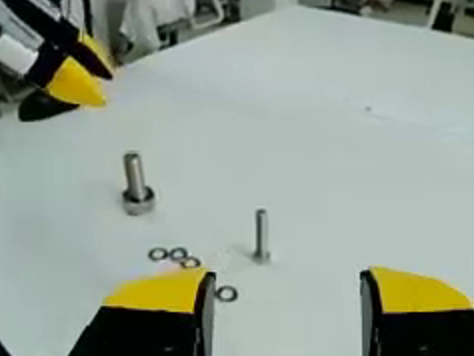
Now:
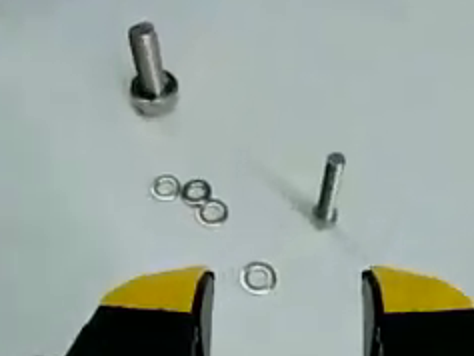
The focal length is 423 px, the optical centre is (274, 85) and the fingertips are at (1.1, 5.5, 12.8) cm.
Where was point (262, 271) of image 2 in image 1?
[228, 290]
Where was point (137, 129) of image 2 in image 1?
[128, 223]
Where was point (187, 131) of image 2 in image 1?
[167, 220]
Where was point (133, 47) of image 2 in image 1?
[126, 167]
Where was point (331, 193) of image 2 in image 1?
[262, 238]
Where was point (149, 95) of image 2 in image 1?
[136, 200]
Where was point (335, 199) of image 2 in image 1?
[265, 242]
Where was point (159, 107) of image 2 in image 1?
[143, 208]
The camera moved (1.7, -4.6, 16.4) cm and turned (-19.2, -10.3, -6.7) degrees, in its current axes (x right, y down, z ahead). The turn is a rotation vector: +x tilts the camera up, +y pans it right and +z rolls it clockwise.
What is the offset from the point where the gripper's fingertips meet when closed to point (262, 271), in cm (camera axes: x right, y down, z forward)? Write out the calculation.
Same point in image 1: (228, 290)
Lens distortion: too large to triangulate
Estimated depth: about 21.4 cm
Right of the camera: about -0.6 cm
Down from the camera: about 10.1 cm
From the fingertips = (right, down, depth) - fingertips = (-0.6, 10.1, 21.4) - (1.1, 5.5, 12.8) = (-1.7, 4.6, 8.6) cm
Is that point where the fingertips would close? no
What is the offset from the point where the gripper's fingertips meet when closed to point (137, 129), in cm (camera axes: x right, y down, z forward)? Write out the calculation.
Same point in image 1: (128, 223)
Lens distortion: too large to triangulate
Estimated depth: about 28.8 cm
Right of the camera: about -9.7 cm
Down from the camera: about 3.1 cm
From the fingertips = (right, down, depth) - fingertips = (-9.7, 3.1, 28.8) - (1.1, 5.5, 12.8) = (-10.8, -2.4, 16.0) cm
Is that point where the fingertips would close? no
